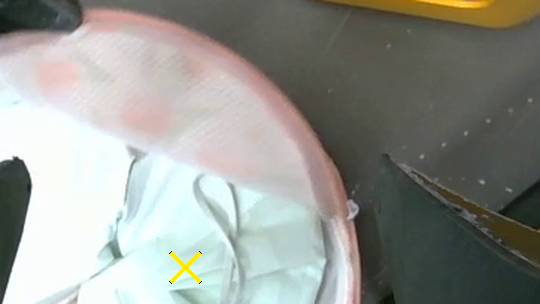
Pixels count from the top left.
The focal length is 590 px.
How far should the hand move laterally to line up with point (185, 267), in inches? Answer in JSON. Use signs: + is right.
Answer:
{"right_in": -0.5}
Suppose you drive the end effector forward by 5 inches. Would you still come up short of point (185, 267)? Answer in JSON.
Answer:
{"answer": false}
